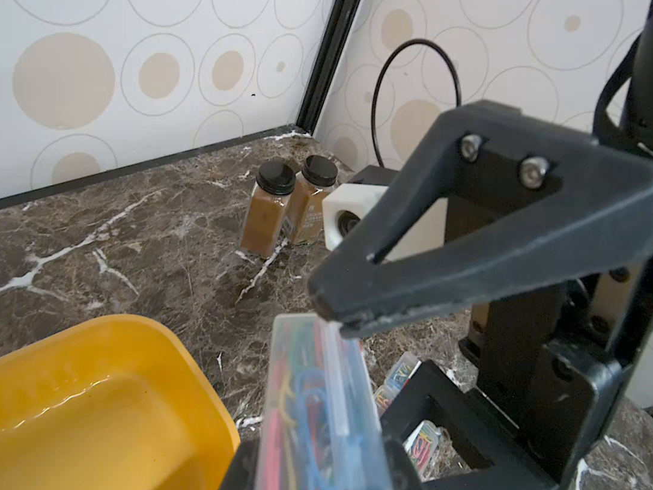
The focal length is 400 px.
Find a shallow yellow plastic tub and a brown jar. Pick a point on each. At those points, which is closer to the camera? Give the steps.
Shallow yellow plastic tub: pixel (41, 472), depth ≈ 27.9 cm
Brown jar: pixel (274, 187), depth ≈ 43.1 cm
Compare the depths: 27.9 < 43.1
Closer: shallow yellow plastic tub
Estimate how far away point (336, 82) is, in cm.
76.3
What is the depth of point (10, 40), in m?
0.385
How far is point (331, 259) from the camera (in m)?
0.104
